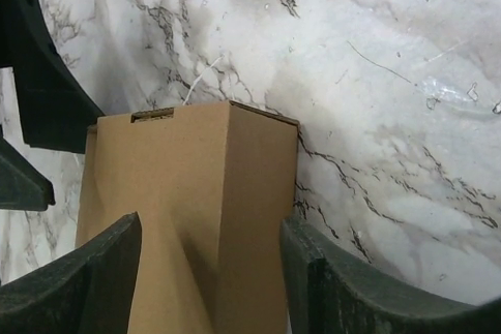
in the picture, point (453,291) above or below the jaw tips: below
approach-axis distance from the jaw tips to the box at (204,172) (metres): 0.017
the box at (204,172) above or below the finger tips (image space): above
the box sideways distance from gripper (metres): 0.002 to the left
